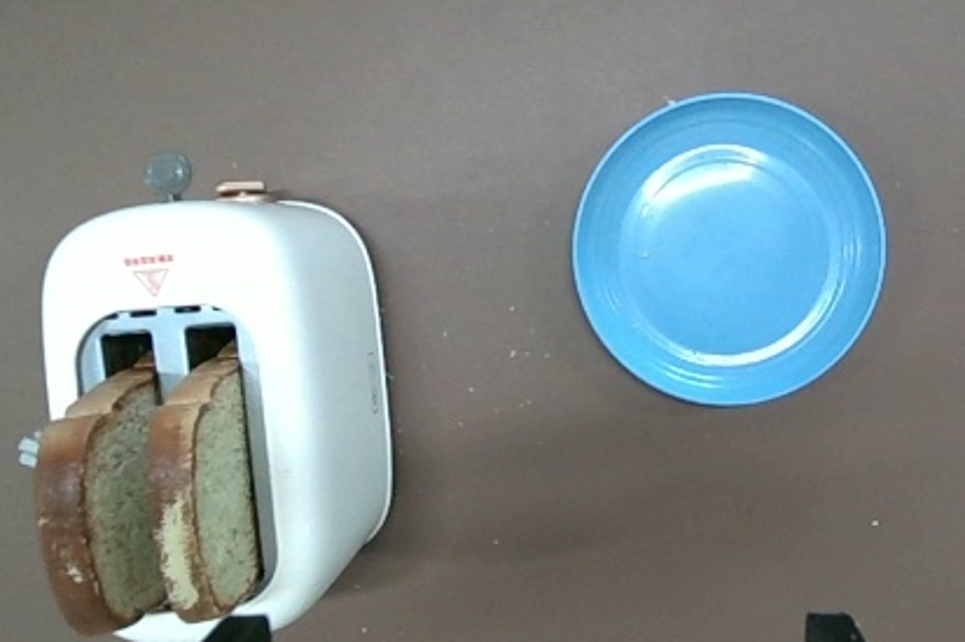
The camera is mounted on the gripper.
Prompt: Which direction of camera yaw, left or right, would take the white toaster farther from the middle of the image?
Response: Right

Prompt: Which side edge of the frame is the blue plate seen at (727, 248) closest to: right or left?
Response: Right

